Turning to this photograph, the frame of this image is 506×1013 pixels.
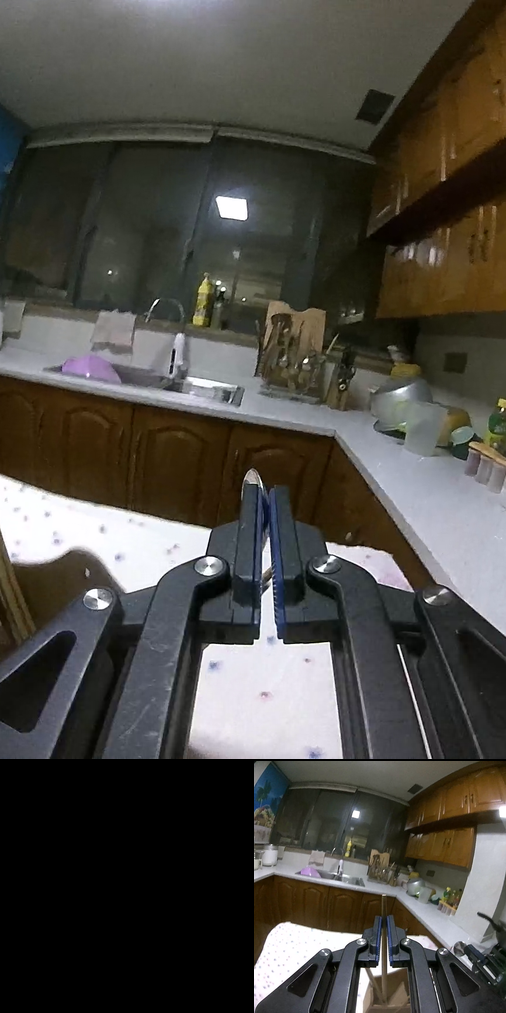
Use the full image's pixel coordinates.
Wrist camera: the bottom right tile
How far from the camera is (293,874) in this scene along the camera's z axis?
103.7 cm

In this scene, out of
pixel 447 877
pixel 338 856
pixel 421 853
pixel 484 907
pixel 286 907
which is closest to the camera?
pixel 484 907

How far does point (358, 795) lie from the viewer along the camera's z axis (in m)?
1.542

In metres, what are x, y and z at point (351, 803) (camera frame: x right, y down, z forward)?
(-0.471, -1.360, 1.558)

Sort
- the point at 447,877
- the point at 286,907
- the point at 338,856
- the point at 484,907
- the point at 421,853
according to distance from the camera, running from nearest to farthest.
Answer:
the point at 484,907
the point at 286,907
the point at 447,877
the point at 421,853
the point at 338,856

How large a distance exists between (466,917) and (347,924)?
3.918 ft

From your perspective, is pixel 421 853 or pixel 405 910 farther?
pixel 421 853

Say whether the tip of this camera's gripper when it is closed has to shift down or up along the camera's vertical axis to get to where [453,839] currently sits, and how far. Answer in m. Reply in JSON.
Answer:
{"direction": "up", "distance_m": 0.488}

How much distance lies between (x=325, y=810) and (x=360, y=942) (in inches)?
82.21

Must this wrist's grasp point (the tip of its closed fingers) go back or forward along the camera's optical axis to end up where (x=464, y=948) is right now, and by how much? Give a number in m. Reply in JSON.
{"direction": "forward", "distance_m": 0.037}

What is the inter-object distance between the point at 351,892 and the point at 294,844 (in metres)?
1.351

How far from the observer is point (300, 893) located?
41.57 inches

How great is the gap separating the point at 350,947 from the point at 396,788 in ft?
6.581

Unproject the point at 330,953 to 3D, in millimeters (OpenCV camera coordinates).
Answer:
(-33, 43, 65)

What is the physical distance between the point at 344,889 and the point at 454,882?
1.195 m

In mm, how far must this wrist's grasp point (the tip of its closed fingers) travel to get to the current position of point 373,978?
156

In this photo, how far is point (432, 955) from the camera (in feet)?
0.215

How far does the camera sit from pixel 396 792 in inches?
57.78

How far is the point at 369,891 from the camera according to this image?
1.230 meters

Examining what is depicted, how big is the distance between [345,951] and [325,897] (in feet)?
3.935

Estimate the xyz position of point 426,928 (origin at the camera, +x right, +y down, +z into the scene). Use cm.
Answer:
(31.1, 27.8, 71.8)

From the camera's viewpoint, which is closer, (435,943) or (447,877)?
(435,943)

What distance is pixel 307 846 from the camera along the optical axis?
1.561m

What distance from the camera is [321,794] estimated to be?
1376 mm

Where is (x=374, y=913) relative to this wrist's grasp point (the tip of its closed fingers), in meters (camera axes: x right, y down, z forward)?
(-0.063, 0.253, 1.180)

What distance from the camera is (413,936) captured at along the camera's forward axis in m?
0.599
